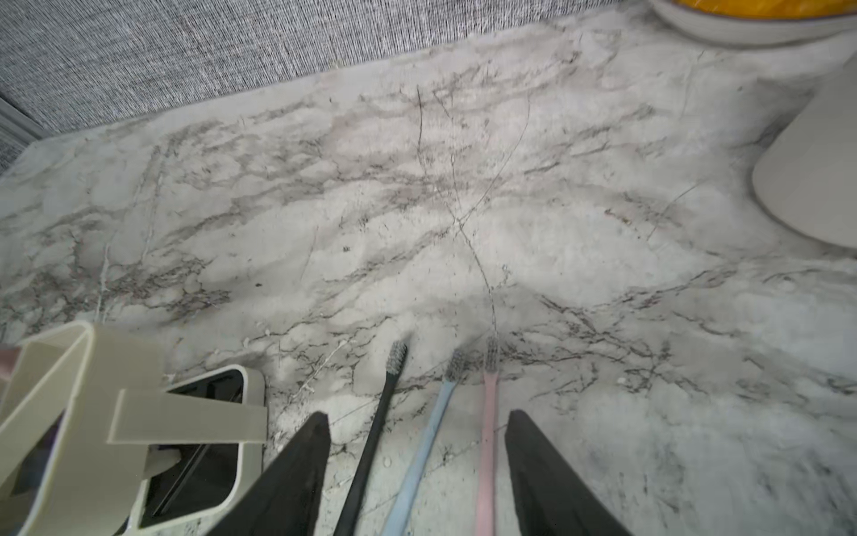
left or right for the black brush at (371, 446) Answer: Left.
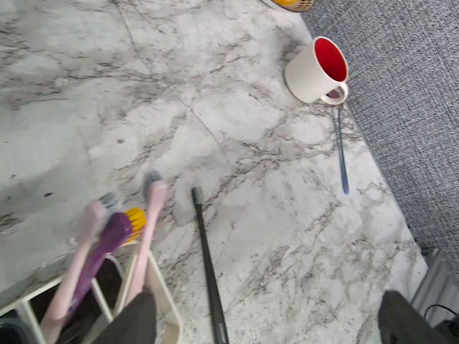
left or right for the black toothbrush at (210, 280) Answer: Left.
